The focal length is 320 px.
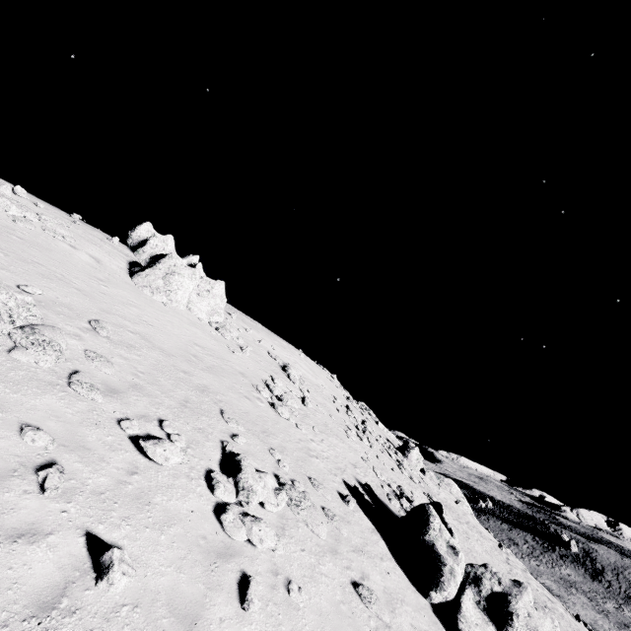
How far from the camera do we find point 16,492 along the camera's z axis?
213 inches

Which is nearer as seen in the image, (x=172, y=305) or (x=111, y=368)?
(x=111, y=368)

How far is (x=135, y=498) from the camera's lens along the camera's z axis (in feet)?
22.4

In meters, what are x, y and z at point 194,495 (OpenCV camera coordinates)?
(-3.07, 4.58, 8.03)

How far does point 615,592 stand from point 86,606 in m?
116

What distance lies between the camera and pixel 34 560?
15.7ft

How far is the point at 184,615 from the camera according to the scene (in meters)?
5.52

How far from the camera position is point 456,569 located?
1176 cm

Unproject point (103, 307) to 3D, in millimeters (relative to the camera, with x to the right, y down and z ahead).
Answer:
(-8997, -355, 13359)

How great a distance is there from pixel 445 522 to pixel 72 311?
17695 millimetres

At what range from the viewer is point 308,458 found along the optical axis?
14.6 m

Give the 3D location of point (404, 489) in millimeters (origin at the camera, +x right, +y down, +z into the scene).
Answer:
(6217, 12126, 21984)

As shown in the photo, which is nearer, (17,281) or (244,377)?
(17,281)

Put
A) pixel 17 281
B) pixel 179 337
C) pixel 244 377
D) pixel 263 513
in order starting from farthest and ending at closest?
pixel 244 377, pixel 179 337, pixel 17 281, pixel 263 513

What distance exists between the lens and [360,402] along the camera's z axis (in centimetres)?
5572

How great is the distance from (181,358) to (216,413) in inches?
138

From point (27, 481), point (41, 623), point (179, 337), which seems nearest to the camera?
point (41, 623)

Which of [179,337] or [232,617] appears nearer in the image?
[232,617]

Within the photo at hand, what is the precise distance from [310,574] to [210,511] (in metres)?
3.24

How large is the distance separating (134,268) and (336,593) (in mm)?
19196

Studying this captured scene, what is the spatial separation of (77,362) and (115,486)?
439cm

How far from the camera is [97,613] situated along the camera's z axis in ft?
15.5

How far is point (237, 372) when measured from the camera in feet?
58.0
